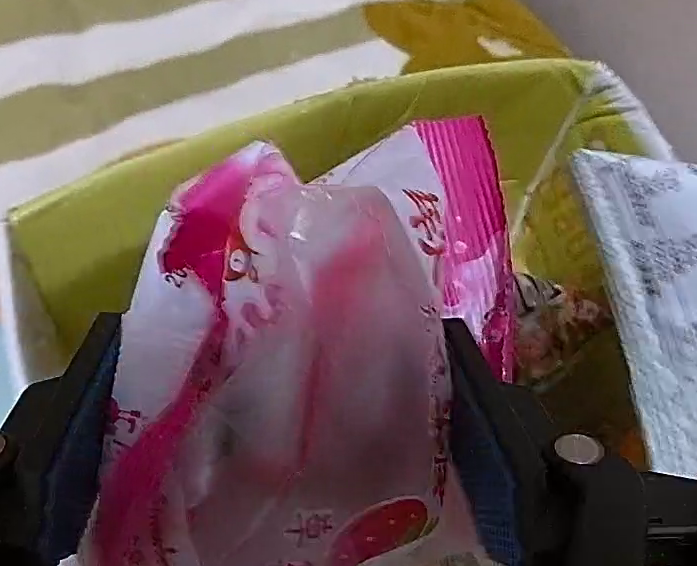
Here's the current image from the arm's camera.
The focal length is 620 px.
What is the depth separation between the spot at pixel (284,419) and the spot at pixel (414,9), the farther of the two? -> about 53.1 cm
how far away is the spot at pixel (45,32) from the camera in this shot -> about 51.7 cm
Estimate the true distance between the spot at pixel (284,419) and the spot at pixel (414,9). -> about 62.1 cm
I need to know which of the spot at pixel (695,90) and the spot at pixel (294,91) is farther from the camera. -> the spot at pixel (695,90)
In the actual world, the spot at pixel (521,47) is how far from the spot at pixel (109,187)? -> about 56.4 cm
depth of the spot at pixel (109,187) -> about 17.0 cm
